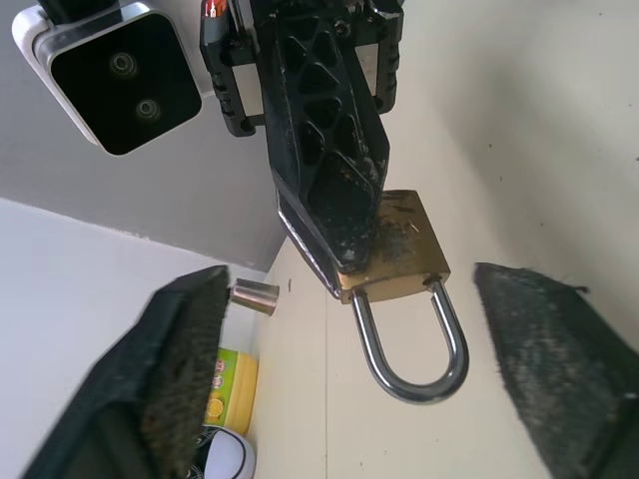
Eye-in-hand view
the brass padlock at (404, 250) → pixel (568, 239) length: 10.4 cm
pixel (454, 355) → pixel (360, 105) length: 6.6 cm
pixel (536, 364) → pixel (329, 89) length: 7.8 cm
